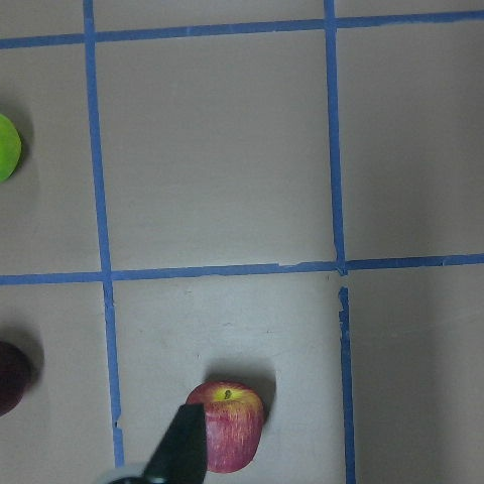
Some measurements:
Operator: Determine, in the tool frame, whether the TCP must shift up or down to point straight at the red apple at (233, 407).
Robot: down
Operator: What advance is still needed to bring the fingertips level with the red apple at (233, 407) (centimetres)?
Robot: 24.7
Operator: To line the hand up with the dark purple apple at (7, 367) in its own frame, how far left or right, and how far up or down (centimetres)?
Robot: left: 30.3 / down: 9.2
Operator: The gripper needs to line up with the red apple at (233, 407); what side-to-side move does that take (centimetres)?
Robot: left: 8.2
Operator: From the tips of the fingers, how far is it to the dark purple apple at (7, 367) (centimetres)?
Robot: 41.8
